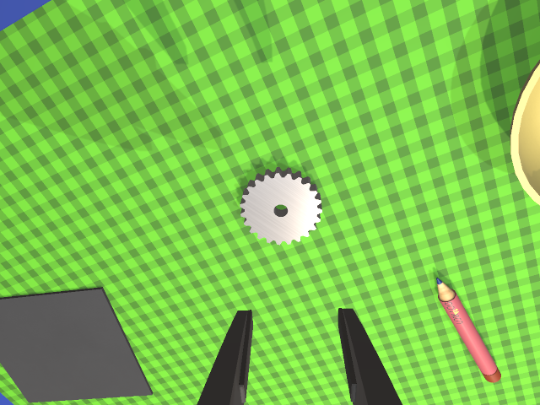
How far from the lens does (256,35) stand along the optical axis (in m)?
0.179

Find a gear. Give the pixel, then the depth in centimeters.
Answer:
(284, 194), 20.7 centimeters

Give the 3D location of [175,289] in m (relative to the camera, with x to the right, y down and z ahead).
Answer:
(-0.060, 0.056, 0.253)

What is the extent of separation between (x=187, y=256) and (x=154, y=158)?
6.5 centimetres

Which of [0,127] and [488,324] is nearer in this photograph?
[0,127]

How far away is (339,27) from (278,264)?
0.440 feet

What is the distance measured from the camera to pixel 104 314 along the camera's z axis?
0.868 feet

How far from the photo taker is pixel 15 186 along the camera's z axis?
224 millimetres

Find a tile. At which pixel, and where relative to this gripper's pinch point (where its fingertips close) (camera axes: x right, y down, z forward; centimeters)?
(67, 348), offset (-15.4, 6.5, 14.6)

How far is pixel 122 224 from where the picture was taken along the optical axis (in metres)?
0.232

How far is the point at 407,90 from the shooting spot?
186mm

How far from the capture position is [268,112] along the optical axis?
0.195 metres

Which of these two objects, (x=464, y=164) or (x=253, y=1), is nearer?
(x=253, y=1)

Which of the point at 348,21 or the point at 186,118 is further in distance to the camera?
the point at 186,118

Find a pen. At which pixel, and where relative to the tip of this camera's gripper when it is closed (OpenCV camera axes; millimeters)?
(467, 332), offset (112, 39, 103)

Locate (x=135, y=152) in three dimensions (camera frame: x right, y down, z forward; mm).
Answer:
(-72, -27, 210)

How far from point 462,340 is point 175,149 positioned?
211 millimetres

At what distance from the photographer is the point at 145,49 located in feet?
0.605

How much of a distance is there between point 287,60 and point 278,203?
72 mm

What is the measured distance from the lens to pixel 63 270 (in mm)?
251
